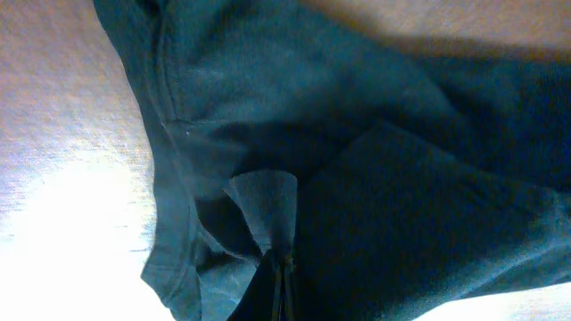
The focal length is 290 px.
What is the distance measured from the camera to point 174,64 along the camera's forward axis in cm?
11.7

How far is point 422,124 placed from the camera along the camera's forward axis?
0.498ft

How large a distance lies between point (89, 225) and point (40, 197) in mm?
26

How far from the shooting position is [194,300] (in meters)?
0.189

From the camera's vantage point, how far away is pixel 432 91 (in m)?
0.143

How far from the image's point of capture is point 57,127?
0.127 meters

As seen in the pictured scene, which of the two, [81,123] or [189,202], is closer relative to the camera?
[81,123]

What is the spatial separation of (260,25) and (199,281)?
0.152 metres

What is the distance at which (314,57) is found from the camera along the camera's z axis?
0.124 m

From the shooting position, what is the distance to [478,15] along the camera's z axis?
0.128 metres

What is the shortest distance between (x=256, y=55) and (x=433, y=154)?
106 mm

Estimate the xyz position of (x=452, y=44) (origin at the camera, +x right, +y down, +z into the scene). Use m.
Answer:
(0.077, -0.054, 0.133)

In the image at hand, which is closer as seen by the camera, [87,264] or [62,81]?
[62,81]

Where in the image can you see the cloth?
[263, 201]

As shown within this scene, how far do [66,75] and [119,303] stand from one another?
0.503ft

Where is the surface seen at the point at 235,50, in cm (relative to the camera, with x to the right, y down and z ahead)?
(-2.1, -4.5, 11.8)

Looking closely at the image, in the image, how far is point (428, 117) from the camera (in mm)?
150

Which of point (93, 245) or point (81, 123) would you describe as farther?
point (93, 245)
